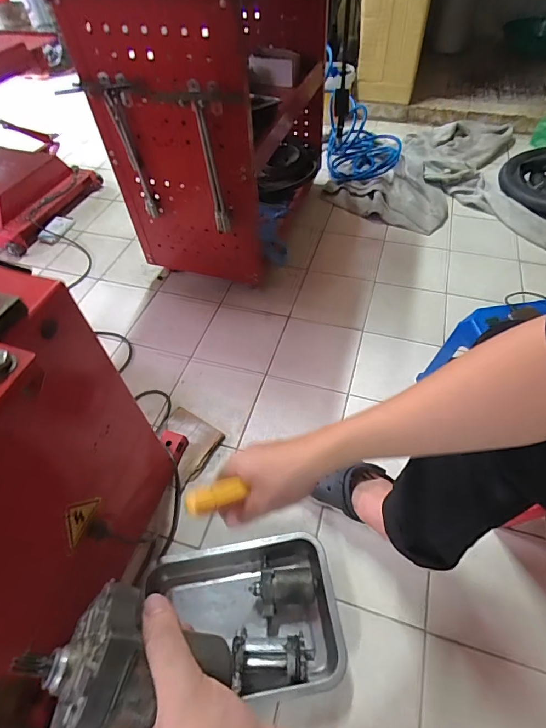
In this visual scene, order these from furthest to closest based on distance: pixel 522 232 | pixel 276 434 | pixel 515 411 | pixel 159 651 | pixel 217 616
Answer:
pixel 522 232 > pixel 276 434 > pixel 217 616 > pixel 515 411 > pixel 159 651

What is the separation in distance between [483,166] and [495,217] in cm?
42.8

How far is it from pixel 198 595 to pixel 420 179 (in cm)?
152.3

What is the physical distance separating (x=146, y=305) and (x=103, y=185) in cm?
80.2

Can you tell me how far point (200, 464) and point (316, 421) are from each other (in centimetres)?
26.5

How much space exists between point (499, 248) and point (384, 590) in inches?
42.55

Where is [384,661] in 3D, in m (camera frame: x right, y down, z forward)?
(0.176, 0.464, 0.681)

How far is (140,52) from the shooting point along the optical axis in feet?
2.384

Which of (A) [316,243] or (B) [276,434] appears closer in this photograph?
(B) [276,434]

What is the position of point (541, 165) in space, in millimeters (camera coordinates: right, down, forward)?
(1054, -780, 1535)

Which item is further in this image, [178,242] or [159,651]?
[178,242]

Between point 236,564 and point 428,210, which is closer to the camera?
point 236,564

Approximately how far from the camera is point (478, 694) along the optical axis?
0.656m

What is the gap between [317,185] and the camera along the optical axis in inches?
60.61

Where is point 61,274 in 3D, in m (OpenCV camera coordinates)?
(-0.687, -0.294, 1.318)

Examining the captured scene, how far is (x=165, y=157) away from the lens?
894 mm

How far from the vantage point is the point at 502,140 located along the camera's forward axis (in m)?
1.739

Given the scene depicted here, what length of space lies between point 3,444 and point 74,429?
0.121 metres

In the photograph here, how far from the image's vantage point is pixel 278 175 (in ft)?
4.415

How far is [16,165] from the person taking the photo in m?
1.567

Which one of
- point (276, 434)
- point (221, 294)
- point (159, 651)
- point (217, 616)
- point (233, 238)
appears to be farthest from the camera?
point (221, 294)

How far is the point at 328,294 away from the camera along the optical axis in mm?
1175

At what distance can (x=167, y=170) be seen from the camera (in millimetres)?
924
